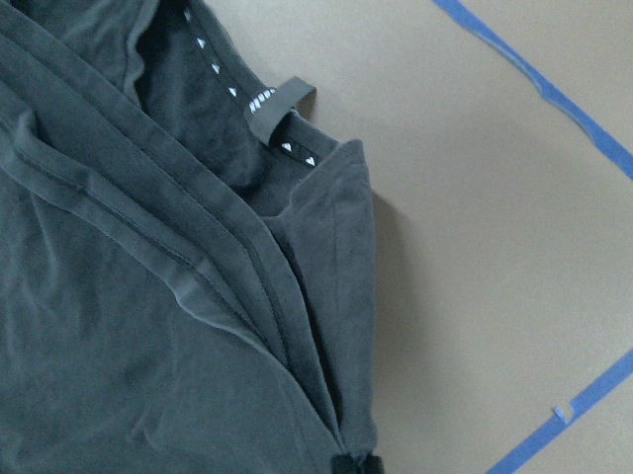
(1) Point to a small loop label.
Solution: [279, 104]
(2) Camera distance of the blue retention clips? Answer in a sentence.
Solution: I can't see the blue retention clips here.
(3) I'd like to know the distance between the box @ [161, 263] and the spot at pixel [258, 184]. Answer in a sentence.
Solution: The camera can't see the box from here.
